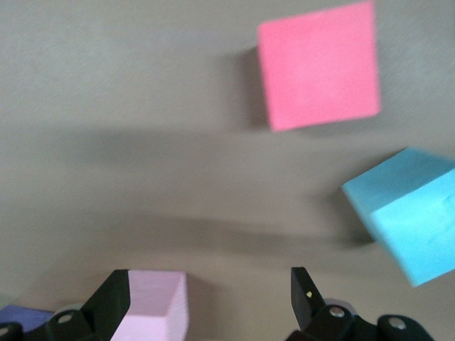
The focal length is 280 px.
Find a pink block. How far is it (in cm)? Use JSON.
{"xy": [318, 57], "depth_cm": 14.8}
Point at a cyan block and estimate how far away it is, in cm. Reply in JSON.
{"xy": [403, 199], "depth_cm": 17.6}
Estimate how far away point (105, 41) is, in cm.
21.3
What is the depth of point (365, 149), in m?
0.22
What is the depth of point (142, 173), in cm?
23.5
